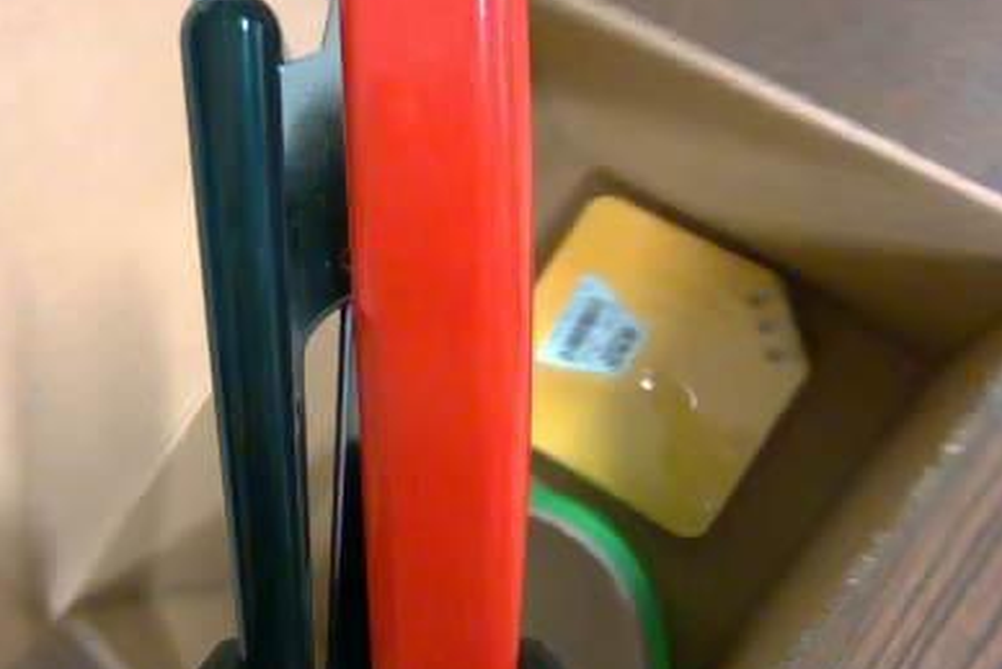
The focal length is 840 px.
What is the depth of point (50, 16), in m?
0.18
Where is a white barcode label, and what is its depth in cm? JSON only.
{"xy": [597, 334], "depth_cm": 25.3}
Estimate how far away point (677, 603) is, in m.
0.25
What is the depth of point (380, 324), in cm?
6.7
